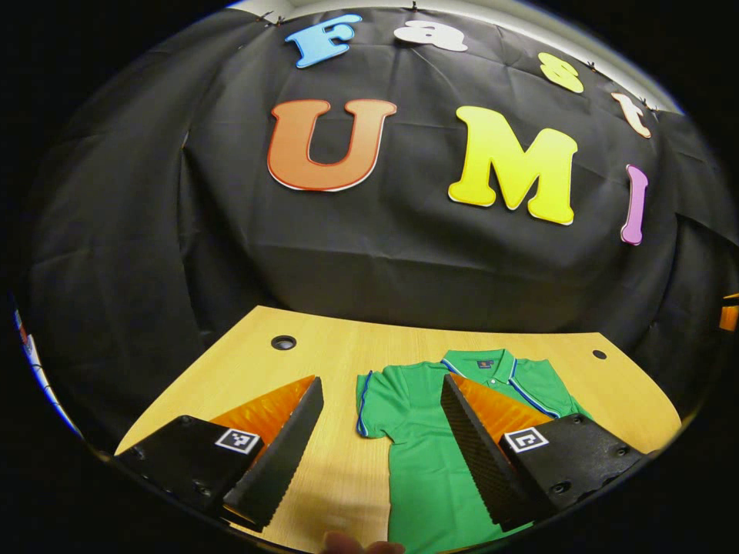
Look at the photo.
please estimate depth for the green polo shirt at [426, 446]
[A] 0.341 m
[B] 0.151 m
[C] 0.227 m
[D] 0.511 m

C

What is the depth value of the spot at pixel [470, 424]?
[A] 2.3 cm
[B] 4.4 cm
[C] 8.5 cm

C

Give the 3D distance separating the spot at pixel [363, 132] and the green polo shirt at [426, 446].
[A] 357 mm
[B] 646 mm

B

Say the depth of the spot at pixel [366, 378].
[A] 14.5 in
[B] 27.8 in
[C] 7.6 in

A

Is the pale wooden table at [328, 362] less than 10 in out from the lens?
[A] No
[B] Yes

A

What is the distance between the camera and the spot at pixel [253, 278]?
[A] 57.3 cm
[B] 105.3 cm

A

